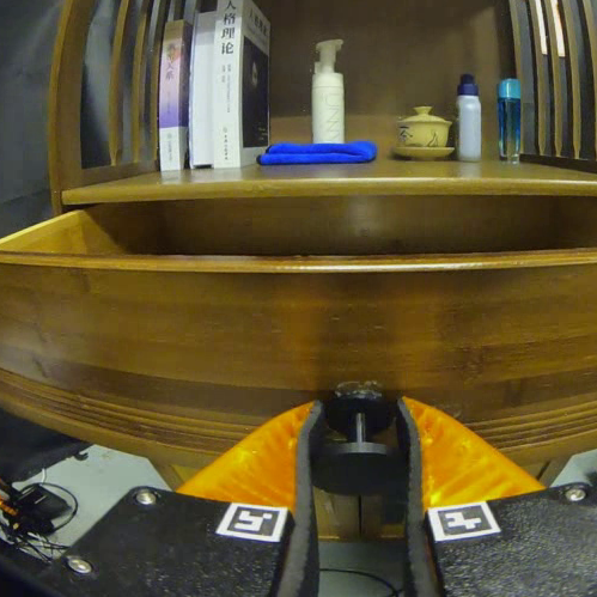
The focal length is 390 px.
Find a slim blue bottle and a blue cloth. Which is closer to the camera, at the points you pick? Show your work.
Slim blue bottle: at (510, 121), depth ≈ 52.4 cm
Blue cloth: at (286, 153), depth ≈ 47.1 cm
Compare the depths: 47.1 < 52.4
Closer to the camera: blue cloth
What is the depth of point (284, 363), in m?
0.146
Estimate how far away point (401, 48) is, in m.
0.568
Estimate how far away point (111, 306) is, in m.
0.140
